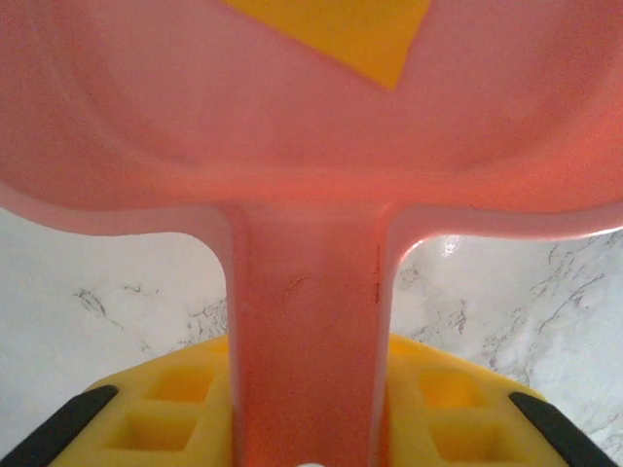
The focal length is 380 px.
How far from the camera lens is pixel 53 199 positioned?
5.6 centimetres

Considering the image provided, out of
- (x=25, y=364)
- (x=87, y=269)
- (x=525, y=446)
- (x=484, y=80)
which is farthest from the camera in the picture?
(x=25, y=364)

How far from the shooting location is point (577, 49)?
0.083 meters

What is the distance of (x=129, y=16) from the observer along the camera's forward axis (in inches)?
3.46

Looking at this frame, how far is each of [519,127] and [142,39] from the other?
0.296 ft

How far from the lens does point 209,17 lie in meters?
0.088

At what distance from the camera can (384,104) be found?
0.298 ft

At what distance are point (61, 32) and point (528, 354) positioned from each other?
0.601 ft

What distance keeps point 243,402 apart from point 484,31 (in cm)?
9.2

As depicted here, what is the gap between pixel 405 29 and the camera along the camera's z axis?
0.087 metres

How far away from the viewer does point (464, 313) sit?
141 mm

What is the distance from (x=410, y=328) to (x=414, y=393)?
8.7 cm

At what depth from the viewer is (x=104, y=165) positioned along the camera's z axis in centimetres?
7.9

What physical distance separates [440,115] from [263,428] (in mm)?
77

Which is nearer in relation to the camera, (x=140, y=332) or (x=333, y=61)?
(x=333, y=61)

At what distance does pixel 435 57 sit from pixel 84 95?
0.082 m

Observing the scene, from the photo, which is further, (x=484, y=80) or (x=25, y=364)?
(x=25, y=364)

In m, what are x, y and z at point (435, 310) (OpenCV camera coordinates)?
(0.046, 0.029, 0.141)

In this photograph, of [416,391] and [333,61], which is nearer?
[416,391]

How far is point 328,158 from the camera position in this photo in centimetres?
9.2

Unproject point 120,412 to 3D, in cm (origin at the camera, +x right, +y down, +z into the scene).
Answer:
(-2.9, 2.7, 5.7)

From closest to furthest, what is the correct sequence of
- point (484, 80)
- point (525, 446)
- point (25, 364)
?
1. point (525, 446)
2. point (484, 80)
3. point (25, 364)

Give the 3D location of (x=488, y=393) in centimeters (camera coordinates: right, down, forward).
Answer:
(2.9, 2.6, 6.2)
